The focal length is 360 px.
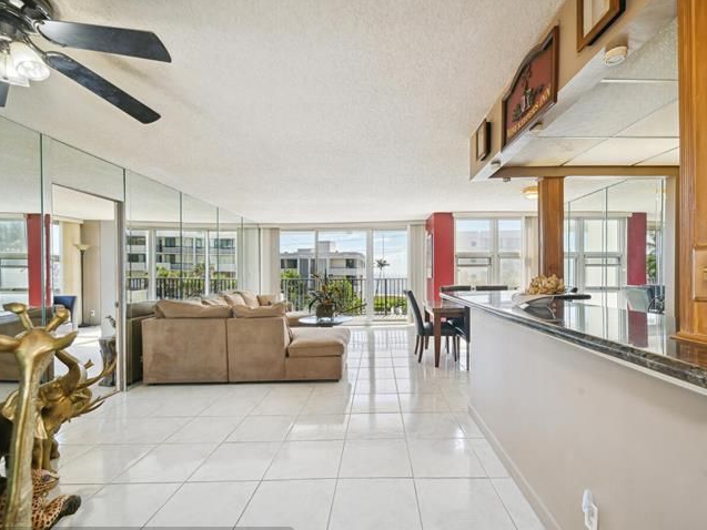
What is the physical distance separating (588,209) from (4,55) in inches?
258

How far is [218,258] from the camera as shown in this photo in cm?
653

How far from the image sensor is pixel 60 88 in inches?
95.5

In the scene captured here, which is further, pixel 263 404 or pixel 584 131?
pixel 263 404

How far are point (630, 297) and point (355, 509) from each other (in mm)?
4546

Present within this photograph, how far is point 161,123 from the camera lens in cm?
294

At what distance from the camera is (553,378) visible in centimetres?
157

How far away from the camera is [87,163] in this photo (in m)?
3.71

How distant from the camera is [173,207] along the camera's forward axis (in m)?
5.19

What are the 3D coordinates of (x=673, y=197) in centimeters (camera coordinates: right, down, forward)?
(277, -58, 295)

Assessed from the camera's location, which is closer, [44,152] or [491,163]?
[491,163]

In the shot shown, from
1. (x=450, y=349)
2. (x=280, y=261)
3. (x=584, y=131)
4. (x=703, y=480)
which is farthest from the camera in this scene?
(x=280, y=261)

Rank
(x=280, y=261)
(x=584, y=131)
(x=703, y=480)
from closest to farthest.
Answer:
1. (x=703, y=480)
2. (x=584, y=131)
3. (x=280, y=261)

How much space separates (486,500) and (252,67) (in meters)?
2.66

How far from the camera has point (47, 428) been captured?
1.54m

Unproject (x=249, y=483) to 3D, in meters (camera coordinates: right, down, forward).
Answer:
(-0.59, 1.25, 2.06)

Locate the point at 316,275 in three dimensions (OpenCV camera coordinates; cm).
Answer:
(-76, 24, 784)

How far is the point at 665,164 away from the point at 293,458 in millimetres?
3524

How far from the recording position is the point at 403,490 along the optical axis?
6.28ft

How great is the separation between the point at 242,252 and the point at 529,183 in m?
5.58

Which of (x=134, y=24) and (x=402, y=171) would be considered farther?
(x=402, y=171)

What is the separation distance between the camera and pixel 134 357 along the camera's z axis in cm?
424

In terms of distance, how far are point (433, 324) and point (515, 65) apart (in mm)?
3366
